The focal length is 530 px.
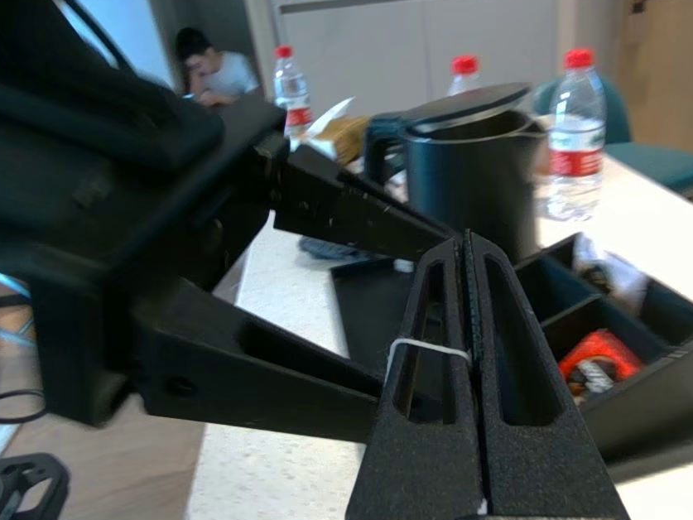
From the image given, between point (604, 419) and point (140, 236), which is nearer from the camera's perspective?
point (140, 236)

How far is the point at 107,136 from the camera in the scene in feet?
0.493

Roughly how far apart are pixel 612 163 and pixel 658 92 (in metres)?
1.895

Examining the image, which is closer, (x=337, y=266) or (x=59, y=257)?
(x=59, y=257)

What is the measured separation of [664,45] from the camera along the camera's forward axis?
227.0cm

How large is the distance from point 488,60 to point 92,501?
6.968ft

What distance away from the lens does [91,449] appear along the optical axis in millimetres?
1723

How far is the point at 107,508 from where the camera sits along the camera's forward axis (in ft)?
4.868

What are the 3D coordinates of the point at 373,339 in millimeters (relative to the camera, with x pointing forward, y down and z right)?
(517, 77, 27)

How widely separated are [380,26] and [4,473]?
202.6cm

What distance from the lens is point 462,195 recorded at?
0.463 m

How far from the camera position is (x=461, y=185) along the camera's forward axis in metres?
0.460

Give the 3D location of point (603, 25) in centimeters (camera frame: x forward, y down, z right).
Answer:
(225.5, -104.1, 113.2)

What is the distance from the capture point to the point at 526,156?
46.5cm

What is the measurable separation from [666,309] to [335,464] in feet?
0.860

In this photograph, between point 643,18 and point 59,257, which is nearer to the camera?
point 59,257

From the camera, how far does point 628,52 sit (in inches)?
90.20

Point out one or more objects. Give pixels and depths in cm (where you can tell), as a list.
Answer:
- black kettle [466,175]: 45.6 cm
- thin white string [439,349]
